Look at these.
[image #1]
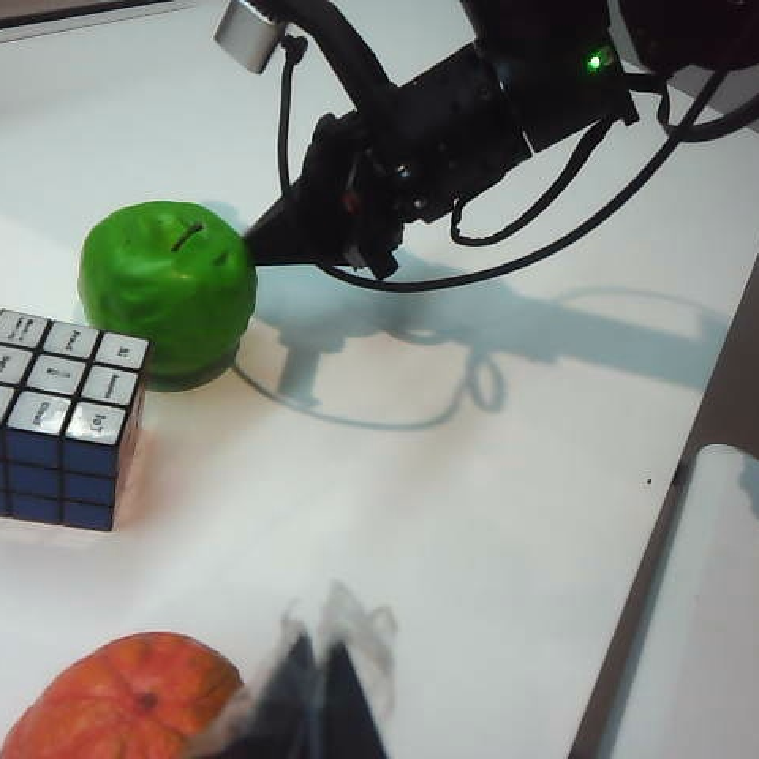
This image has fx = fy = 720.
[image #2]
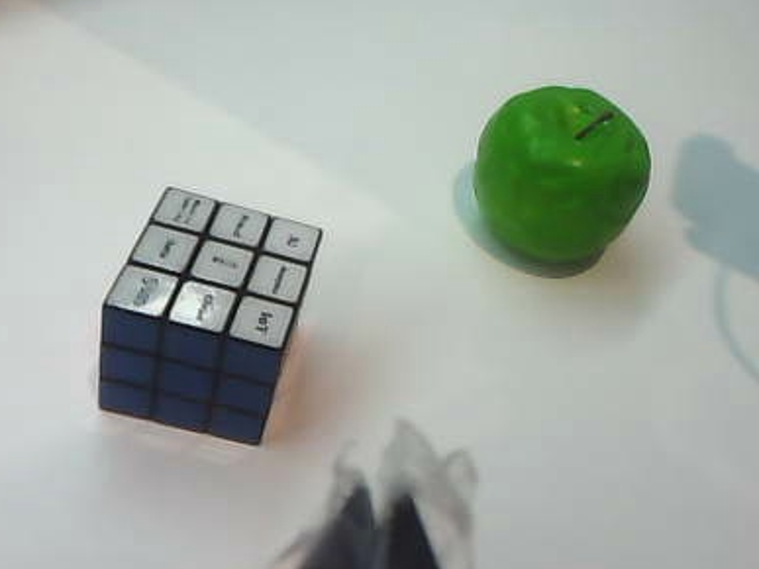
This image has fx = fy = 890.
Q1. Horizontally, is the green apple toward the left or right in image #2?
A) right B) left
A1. A) right

